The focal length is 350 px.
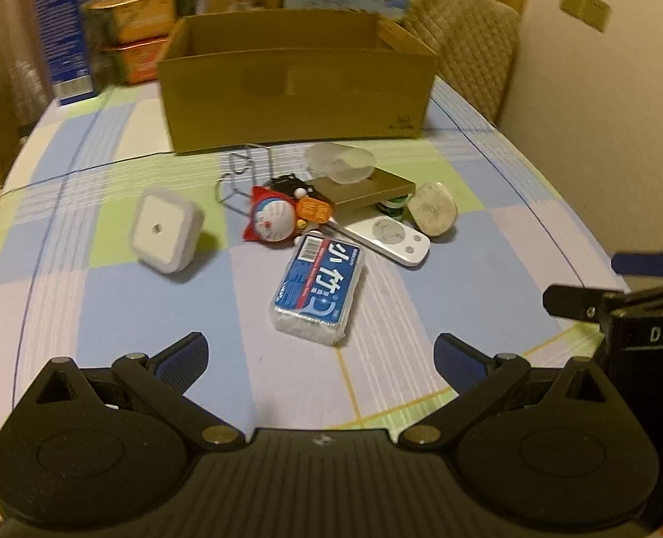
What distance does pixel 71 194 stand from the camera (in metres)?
0.328

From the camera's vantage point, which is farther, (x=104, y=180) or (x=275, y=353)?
(x=104, y=180)

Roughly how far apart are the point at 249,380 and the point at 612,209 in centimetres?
97.9

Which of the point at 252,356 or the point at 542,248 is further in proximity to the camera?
the point at 542,248

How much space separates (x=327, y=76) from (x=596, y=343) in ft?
1.359

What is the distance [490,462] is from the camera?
50 mm

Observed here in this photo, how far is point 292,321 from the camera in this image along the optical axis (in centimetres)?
24.7

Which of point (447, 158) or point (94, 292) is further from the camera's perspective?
point (447, 158)

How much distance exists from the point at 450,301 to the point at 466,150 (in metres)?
0.270

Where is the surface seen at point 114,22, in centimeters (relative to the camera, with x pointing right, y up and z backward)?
(-35.2, 39.7, -36.7)

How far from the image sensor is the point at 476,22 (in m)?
0.690

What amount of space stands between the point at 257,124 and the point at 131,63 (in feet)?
1.069

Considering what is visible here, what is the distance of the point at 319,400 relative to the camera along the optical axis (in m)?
0.235

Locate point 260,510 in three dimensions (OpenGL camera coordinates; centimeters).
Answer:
(-1.0, -3.7, -4.3)

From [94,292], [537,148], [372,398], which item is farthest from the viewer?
[537,148]

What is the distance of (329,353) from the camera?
0.258 m

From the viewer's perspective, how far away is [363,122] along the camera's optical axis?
0.410 meters

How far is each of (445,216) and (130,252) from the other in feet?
1.006

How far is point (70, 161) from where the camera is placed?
0.362 meters

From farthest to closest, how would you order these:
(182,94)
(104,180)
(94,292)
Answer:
1. (104,180)
2. (182,94)
3. (94,292)

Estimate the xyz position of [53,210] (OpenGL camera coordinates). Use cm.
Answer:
(-33.3, 6.6, -31.1)

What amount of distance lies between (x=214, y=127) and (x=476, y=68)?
813mm

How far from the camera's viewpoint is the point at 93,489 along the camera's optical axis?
3.8 cm
